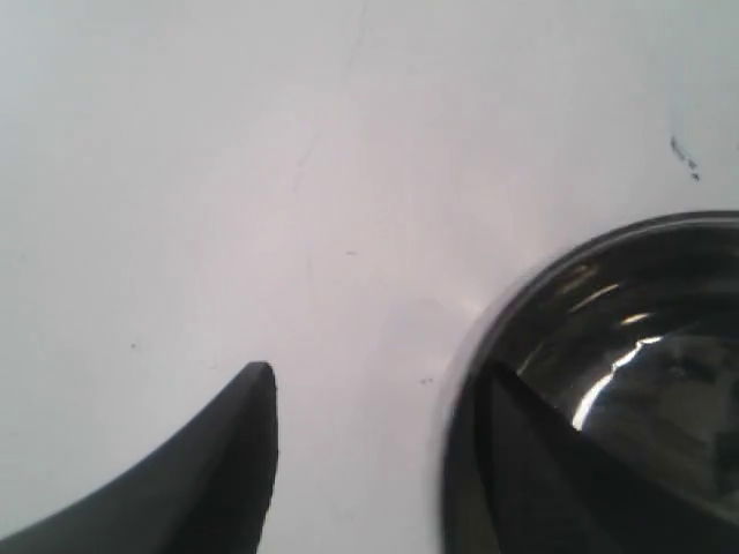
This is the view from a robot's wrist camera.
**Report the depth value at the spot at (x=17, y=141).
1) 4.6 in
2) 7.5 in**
2)

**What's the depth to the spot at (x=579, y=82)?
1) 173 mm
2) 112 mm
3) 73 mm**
1)

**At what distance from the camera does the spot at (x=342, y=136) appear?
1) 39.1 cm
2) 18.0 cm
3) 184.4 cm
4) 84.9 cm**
2)

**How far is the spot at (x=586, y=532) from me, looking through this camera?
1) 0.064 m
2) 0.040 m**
1)

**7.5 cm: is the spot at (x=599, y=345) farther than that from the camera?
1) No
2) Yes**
2)

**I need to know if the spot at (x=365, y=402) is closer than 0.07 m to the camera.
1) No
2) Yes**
1)

